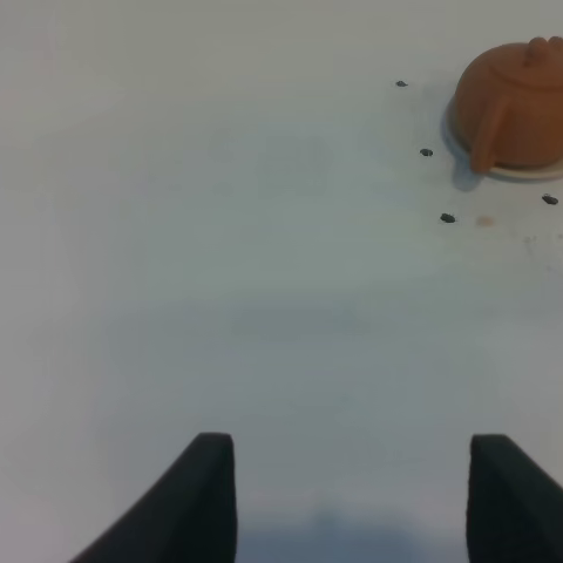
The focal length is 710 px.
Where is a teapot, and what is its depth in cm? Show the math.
Position in the image: (521, 104)
Edge pixels: (509, 43), (535, 168)
Size in pixels = √((535 − 509)² + (168 − 43)²) = 128 px
Physical size ≈ 8.1 cm
Depth = focal length × physical size ÷ size in pixels = 710 × 8.1 ÷ 128 = 44.9 cm
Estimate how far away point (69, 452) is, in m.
0.371
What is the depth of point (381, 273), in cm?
43.8
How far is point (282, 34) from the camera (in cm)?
58.4
